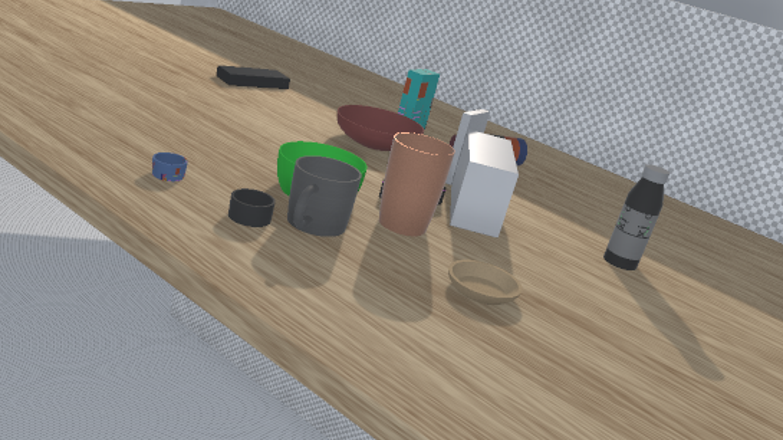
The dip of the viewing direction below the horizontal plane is 22 degrees.
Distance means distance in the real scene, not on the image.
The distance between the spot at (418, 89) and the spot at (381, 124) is 9.3 cm.
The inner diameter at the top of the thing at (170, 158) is 3.5 cm.
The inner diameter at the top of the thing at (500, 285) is 7.1 cm.
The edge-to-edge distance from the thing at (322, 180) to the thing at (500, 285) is 12.5 cm.
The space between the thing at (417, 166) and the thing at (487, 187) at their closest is 3.4 cm.
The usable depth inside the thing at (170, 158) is 1.7 cm.
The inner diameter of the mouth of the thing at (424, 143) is 6.9 cm.
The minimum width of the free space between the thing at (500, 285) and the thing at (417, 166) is 8.3 cm.
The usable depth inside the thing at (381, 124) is 3.5 cm.
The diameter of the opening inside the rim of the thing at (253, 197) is 4.2 cm.
